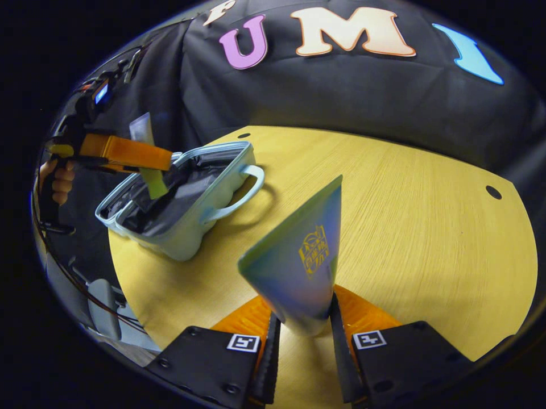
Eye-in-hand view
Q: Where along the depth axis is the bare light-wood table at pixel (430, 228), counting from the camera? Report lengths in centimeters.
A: 20.2
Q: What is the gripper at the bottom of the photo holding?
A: A bluish, cone-shaped item with a yellow design
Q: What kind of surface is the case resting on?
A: A light yellow wood-look tabletop
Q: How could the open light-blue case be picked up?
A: By its curved handle, keeping it level
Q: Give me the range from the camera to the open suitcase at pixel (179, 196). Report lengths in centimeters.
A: 39.6
